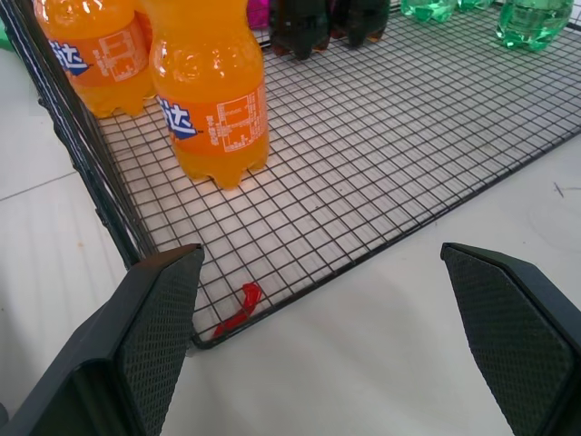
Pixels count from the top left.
Query: What's the distance from my viewpoint to pixel (73, 190)? Round it.
Result: Looks like 24 centimetres.
Query: delta depth pixel (533, 55) vs pixel (316, 106)? Round it.
Result: Roughly 5 centimetres farther from the camera.
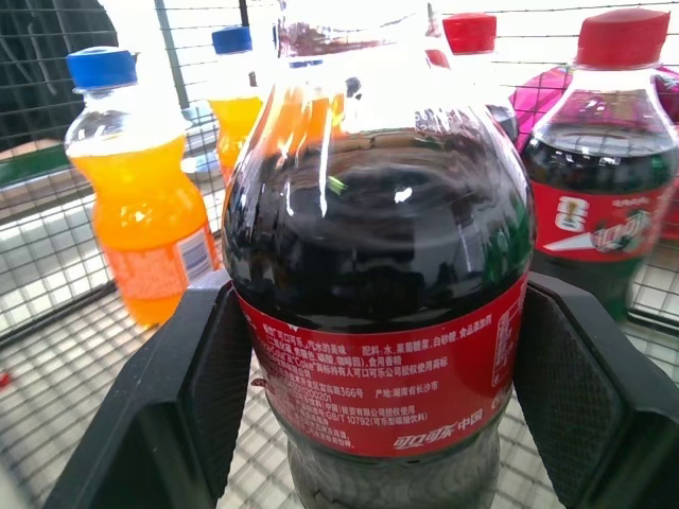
Query: What's the distance from my viewpoint to pixel (644, 88)? Round it.
Result: Looks like 17 centimetres.
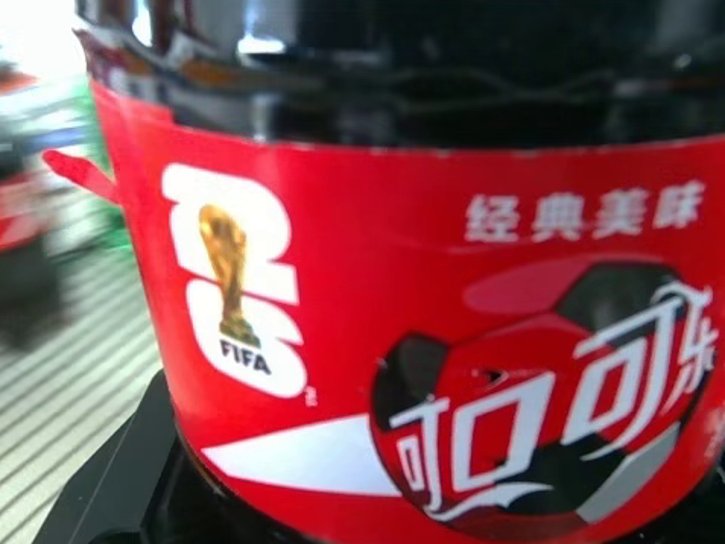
Query: What's the distance from my viewpoint to pixel (114, 442)? Round it.
Result: Looks like 6 centimetres.
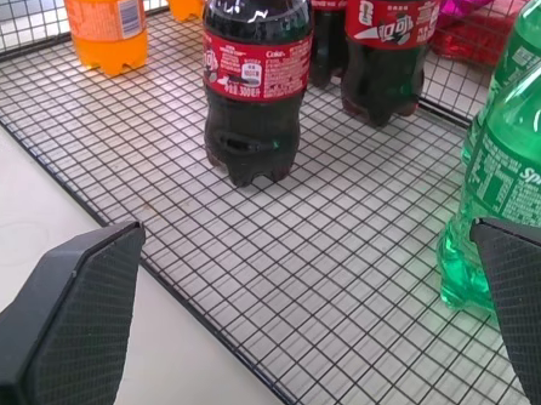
Query: What's the distance from my viewpoint to pixel (229, 102)? Round it.
Result: Looks like 28 centimetres.
